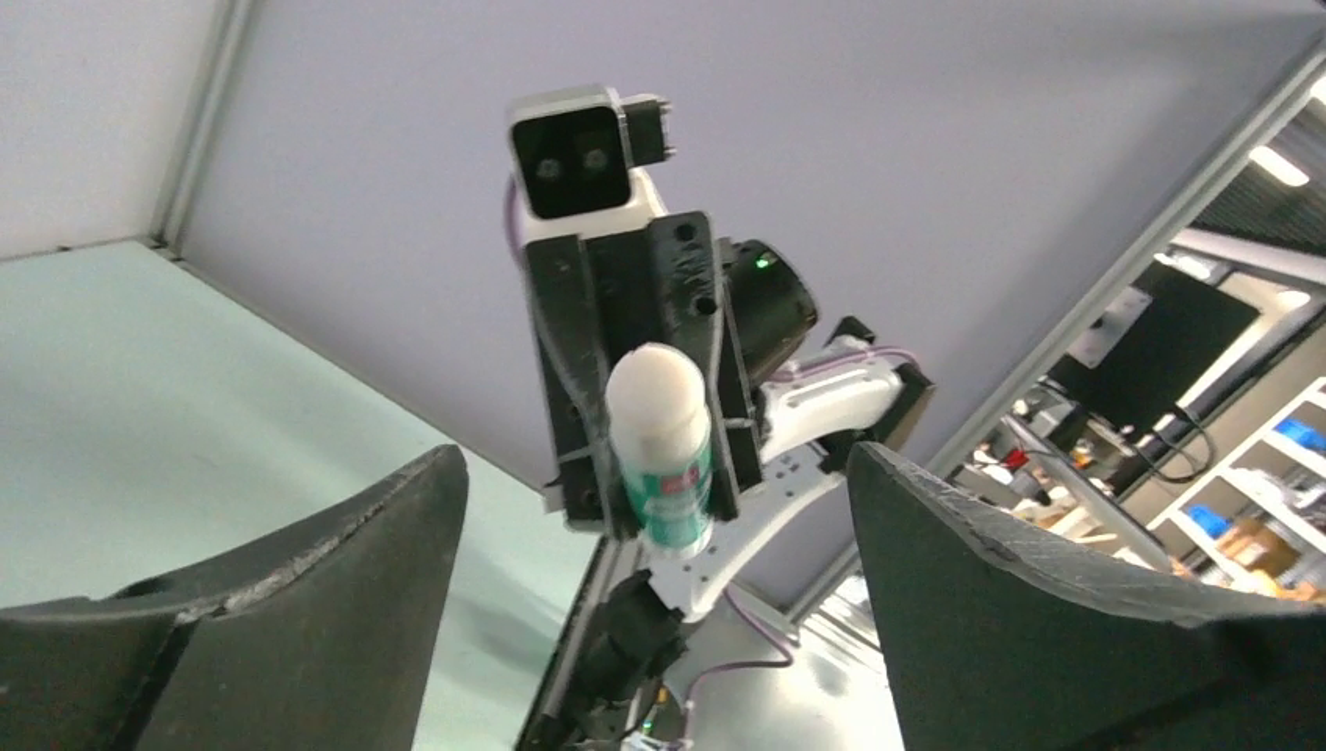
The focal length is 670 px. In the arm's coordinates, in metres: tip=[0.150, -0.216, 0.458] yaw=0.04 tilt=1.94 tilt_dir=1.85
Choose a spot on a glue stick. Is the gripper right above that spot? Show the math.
Glue stick: at (655, 382)
Spot straight below the gripper: (640, 490)
Gap right in the picture ≈ -0.016 m (measured parallel to the ground, though from here the point appears right of the landing spot)
Gap up in the picture ≈ -0.017 m (measured parallel to the ground, though from here the point appears above the landing spot)
Picture right, in the arm's axes = (cos(yaw), sin(yaw)) = (cos(0.04), sin(0.04)) = (0.999, 0.040)
Picture up, in the arm's axes = (-sin(yaw), cos(yaw)) = (-0.040, 0.999)
Move = gap right × picture right + gap up × picture up = -0.016 × (0.999, 0.040) + (-0.017) × (-0.040, 0.999) = (-0.015, -0.018) m
Target = tip + move = (0.150, -0.216) + (-0.015, -0.018) = (0.135, -0.234) m
Distance to move = √((-0.015)² + (-0.018)²) = 0.023 m
Lined up (within 0.02 m)? 0.023 ≥ 0.02, so no
